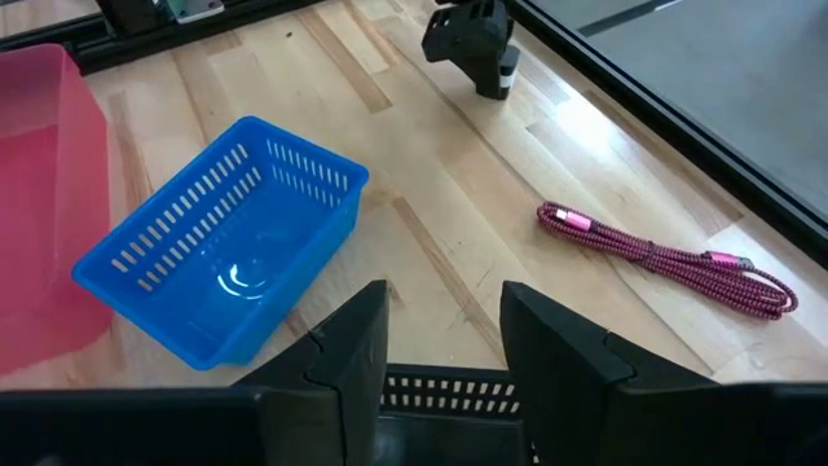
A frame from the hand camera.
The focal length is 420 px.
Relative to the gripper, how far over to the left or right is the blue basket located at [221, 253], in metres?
Left: 0.152 m
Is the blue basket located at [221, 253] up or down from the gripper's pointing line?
Down
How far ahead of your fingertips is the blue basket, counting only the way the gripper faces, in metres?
Approximately 0.189 m
